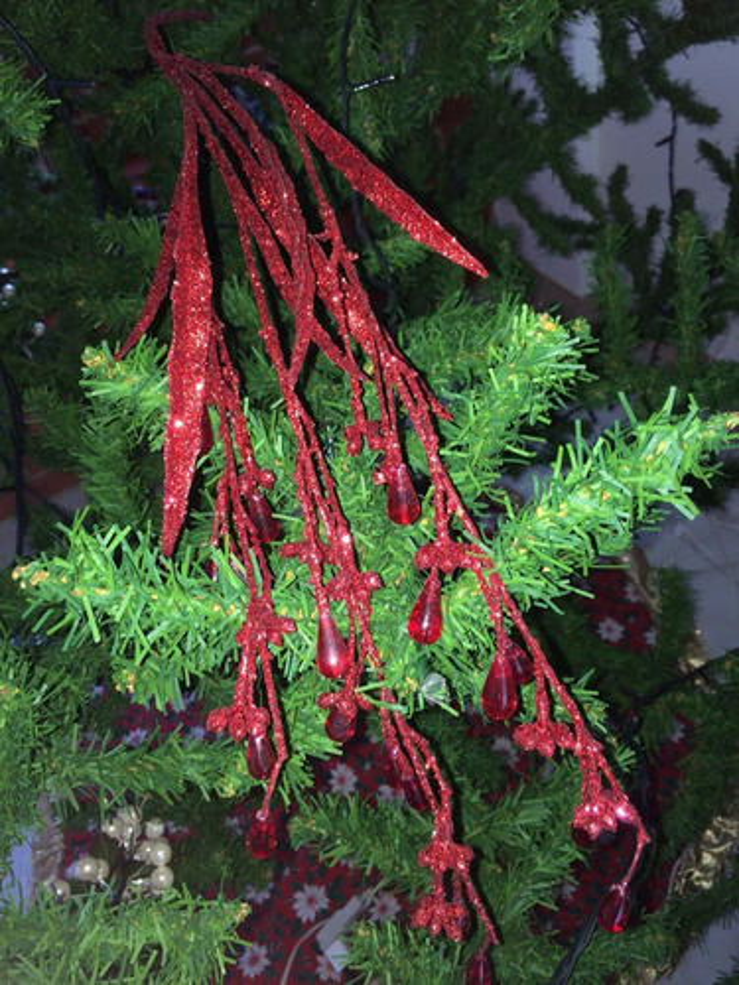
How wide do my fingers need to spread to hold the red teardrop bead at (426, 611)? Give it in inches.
0.4 in
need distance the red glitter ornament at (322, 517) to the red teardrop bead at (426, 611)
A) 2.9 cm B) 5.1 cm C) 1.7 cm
B) 5.1 cm
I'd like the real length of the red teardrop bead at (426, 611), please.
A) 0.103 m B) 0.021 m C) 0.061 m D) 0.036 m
B) 0.021 m
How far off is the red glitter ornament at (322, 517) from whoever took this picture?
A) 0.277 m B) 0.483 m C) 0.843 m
B) 0.483 m
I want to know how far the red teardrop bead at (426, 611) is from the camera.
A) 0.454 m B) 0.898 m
A) 0.454 m
